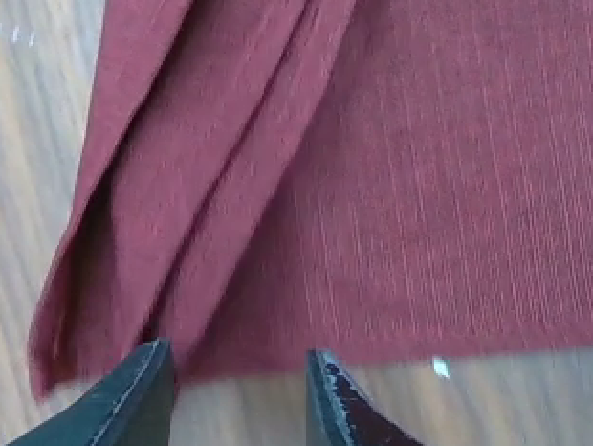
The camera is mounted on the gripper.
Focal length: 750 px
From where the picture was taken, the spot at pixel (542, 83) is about 19.0 cm away.
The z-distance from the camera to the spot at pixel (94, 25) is 20.7 cm.
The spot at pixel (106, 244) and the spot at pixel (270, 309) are 4.6 cm apart.
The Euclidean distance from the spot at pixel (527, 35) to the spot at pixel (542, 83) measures 1.3 cm.
